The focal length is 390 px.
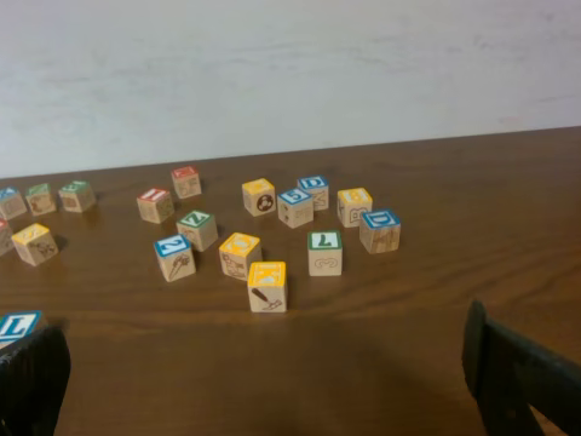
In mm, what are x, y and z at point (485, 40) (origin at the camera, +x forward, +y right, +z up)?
(579, 278, 254)

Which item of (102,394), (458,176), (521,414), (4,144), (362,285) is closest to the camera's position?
(521,414)

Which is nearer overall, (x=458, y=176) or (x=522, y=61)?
(x=458, y=176)

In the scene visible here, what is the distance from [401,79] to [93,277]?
1.624 ft

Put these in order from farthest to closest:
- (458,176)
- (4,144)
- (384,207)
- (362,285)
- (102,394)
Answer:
1. (4,144)
2. (458,176)
3. (384,207)
4. (362,285)
5. (102,394)

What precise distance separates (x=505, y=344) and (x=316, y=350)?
229mm

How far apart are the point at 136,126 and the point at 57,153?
0.135 meters

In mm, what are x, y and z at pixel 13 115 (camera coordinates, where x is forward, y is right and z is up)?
(549, -411, 152)

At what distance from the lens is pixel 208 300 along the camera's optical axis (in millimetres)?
347

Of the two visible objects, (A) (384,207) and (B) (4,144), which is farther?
(B) (4,144)

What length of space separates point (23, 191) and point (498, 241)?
0.632 meters

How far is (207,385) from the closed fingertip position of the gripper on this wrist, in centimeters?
20.7

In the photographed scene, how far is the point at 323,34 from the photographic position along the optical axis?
1.795ft

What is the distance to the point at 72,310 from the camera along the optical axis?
0.346 m

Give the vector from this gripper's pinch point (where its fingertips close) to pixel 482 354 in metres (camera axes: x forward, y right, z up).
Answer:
(-0.005, 0.050, 0.004)

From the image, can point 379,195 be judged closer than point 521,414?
No

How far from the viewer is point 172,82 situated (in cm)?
55.4

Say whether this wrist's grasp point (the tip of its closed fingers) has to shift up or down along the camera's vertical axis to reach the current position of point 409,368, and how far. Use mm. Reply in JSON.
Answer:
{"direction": "down", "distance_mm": 71}

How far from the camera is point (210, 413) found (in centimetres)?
25.7

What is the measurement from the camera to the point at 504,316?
1.043ft

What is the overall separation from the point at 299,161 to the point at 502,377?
20.32 inches

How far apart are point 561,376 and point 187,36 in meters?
0.565

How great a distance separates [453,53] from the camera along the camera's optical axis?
0.582 metres

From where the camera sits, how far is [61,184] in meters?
0.571

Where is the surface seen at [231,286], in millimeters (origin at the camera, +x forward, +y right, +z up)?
(362, -55, -63)

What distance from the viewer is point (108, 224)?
0.467m

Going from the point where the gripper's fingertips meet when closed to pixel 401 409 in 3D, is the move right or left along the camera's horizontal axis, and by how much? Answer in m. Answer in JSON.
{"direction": "right", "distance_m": 0.078}
